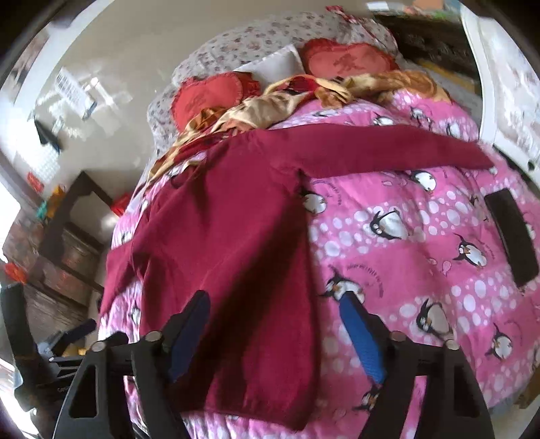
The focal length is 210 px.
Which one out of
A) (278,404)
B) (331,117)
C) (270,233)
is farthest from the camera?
(331,117)

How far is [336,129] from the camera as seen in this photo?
30.1 centimetres

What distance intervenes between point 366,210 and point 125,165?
1.68 metres

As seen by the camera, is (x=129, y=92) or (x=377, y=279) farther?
(x=129, y=92)

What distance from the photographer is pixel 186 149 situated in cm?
45.2

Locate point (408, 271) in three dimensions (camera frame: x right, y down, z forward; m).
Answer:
(0.160, 0.037, 0.204)

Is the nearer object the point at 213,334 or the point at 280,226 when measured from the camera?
the point at 213,334

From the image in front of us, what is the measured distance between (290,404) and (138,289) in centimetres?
35.9

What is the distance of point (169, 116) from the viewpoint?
78.6cm

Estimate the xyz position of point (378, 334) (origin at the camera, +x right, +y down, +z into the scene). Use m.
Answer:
(0.045, 0.040, 0.073)

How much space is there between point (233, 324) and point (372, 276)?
7.01 inches

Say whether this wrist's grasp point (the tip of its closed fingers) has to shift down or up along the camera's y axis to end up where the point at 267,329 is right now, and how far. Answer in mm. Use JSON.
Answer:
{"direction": "down", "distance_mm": 70}

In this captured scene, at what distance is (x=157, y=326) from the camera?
294mm

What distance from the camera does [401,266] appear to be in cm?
21.0

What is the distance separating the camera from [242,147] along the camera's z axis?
376mm

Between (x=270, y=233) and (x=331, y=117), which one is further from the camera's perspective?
(x=331, y=117)

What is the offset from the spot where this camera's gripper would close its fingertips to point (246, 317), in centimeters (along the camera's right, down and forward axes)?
(-3.2, 6.0, 11.8)

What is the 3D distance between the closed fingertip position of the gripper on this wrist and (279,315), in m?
0.12

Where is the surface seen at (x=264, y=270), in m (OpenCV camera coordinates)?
(-0.009, 0.038, 0.261)

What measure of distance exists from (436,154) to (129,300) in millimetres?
634

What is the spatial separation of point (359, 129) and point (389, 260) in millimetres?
219

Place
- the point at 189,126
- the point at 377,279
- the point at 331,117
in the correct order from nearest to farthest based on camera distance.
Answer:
1. the point at 377,279
2. the point at 331,117
3. the point at 189,126

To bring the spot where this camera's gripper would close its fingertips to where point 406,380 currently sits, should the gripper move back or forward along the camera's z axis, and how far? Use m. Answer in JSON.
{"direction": "back", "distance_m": 0.083}

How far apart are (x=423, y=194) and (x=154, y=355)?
0.34 metres

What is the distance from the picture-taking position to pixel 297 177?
297 millimetres

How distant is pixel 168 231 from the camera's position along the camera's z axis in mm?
365

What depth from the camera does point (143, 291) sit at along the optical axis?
0.33 meters
